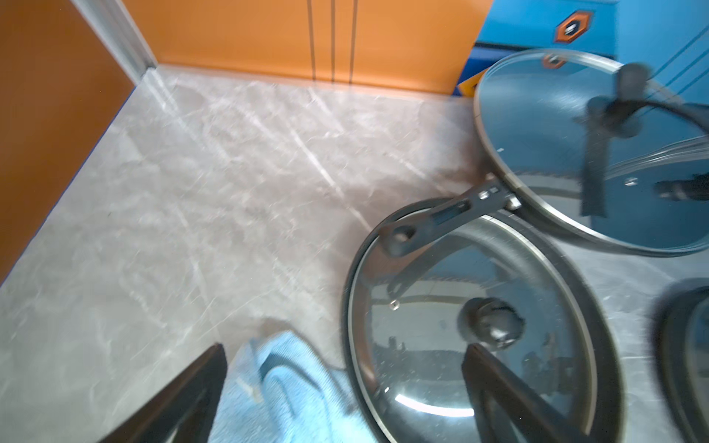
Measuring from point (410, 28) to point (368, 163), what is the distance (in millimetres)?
221

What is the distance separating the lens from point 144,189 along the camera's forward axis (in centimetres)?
35.4

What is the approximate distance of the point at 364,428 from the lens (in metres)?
0.241

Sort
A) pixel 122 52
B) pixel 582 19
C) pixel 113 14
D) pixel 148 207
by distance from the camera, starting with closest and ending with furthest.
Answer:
pixel 148 207, pixel 582 19, pixel 113 14, pixel 122 52

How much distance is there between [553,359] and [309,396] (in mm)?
264

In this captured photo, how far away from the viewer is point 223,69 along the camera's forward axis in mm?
496

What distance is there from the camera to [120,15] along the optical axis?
42.0 centimetres

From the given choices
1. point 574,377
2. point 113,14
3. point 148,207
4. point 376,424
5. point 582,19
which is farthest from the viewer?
point 113,14

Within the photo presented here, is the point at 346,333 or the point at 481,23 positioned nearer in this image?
the point at 346,333

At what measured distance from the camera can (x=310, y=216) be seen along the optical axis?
0.346 meters

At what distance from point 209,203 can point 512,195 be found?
38.8 centimetres

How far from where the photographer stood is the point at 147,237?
0.324 m

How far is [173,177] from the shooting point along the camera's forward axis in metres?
0.365

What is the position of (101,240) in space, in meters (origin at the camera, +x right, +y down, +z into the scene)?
(-0.317, 0.028, 0.320)

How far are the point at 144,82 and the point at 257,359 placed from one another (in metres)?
0.497

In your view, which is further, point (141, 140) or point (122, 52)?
point (122, 52)

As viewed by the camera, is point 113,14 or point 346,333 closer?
point 346,333

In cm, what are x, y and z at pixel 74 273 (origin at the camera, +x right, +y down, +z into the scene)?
(-33.1, 6.4, 30.1)

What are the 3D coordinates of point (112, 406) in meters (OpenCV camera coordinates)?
(-0.234, 0.177, 0.247)

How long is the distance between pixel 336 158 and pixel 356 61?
0.653ft

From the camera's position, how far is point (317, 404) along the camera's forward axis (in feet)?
0.799

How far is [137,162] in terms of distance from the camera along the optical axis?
374 millimetres

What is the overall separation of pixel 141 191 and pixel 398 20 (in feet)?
1.502
